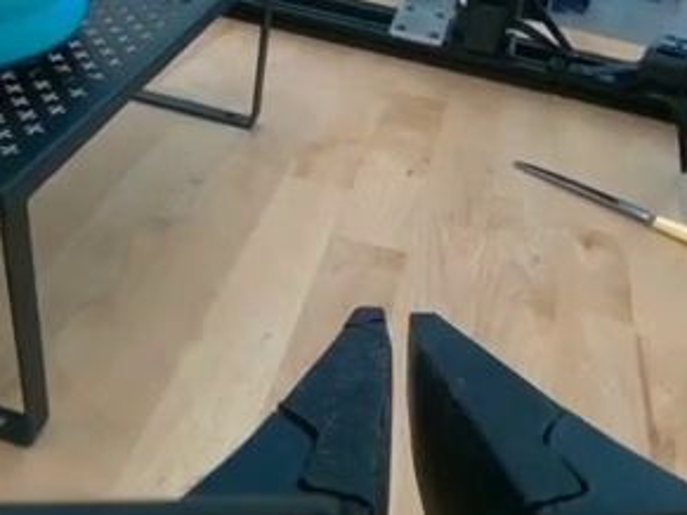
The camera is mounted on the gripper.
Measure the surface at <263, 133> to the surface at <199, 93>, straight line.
2.9 inches
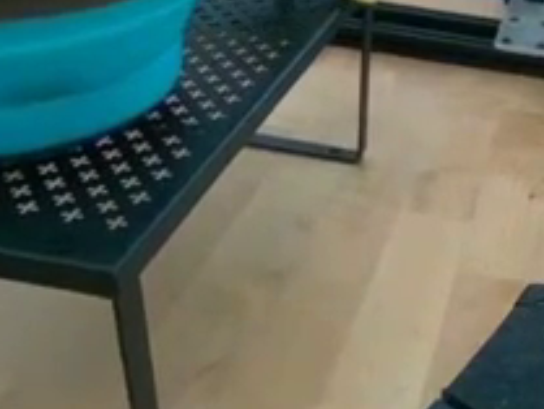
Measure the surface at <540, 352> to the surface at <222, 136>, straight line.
10.6 inches
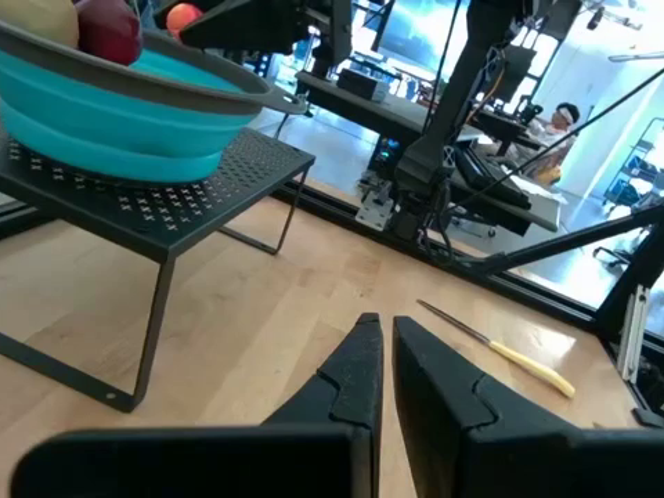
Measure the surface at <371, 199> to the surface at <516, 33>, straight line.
14.3 inches
